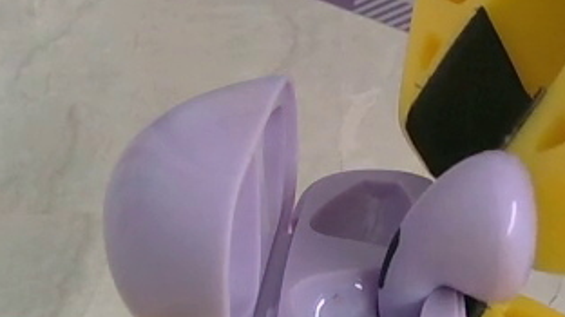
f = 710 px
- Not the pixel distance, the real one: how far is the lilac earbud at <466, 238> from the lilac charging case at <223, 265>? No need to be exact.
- 1 in
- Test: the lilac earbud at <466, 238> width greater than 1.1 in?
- no
